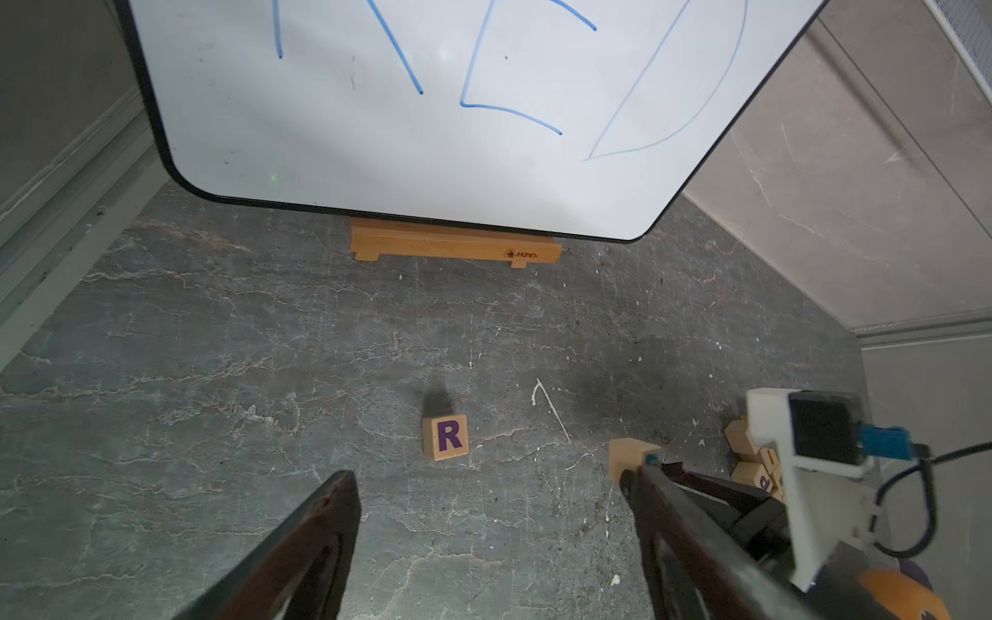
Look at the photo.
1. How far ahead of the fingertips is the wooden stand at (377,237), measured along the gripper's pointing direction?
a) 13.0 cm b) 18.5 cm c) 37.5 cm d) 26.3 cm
b
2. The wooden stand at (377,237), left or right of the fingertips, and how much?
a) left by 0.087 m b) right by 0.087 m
a
